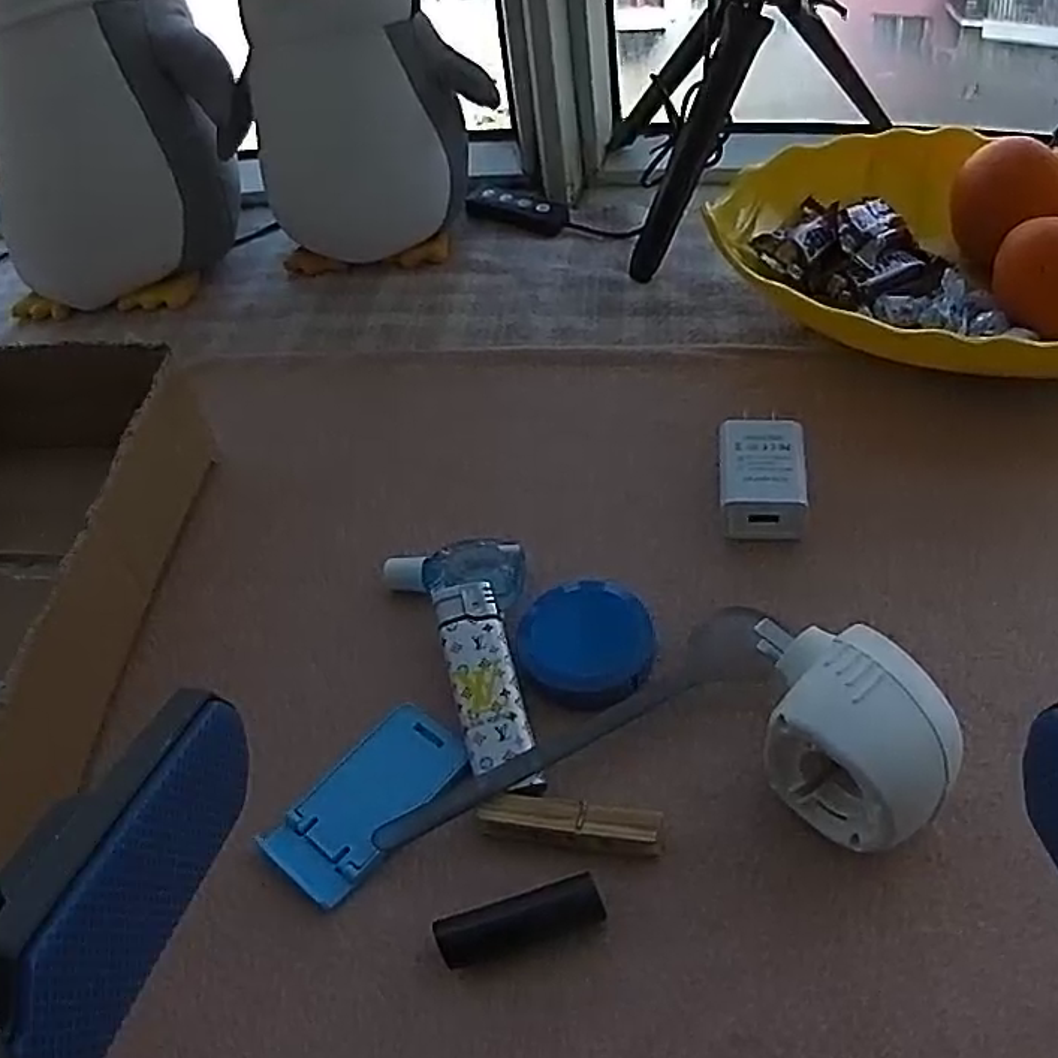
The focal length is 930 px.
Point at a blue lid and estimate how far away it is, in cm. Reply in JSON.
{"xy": [581, 645], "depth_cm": 32.0}
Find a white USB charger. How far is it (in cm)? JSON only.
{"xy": [763, 476], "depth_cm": 36.4}
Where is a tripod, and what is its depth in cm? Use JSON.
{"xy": [722, 44], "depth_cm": 45.4}
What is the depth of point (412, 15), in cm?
46.4
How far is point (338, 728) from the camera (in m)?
0.312
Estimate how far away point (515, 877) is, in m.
0.270
